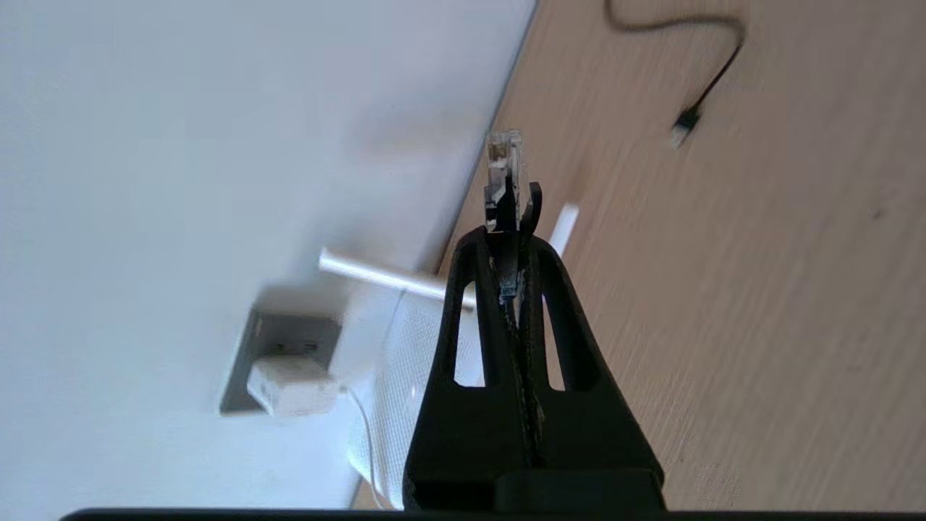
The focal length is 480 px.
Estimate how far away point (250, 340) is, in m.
0.381
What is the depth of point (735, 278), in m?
0.342
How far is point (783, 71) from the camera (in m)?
0.343
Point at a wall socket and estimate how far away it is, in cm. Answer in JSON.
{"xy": [255, 341], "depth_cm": 38.4}
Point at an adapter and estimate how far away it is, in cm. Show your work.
Location: (291, 386)
Endpoints: (247, 387), (337, 387)
Span in pixels = 337 - 247 = 90 px
Real span ≈ 7.2 cm
Distance from the camera = focal length × real span / span in pixels = 480 × 7.2 / 90 = 38.4 cm
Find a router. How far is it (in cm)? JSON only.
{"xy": [404, 362], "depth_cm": 46.8}
